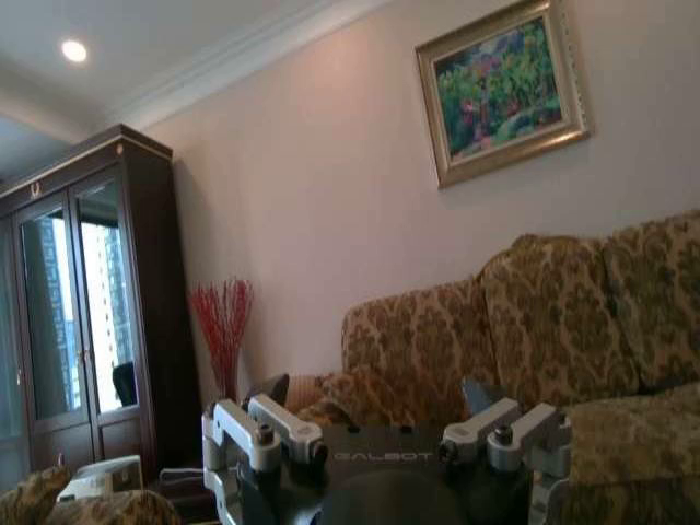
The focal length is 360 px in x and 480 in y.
- How far back from the lens is the spot at <415, 35>?
[a] 7.89 m
[b] 2.15 m
[c] 1.12 m
[d] 4.12 m
- b
- How far does the spot at <513, 385> lie from the point of view of this shot?
[a] 0.95 m
[b] 1.58 m
[c] 0.58 m
- b
- what is distance of the spot at <165, 477> to the camera
[a] 0.93 m
[b] 0.49 m
[c] 0.26 m
[d] 1.76 m
- d
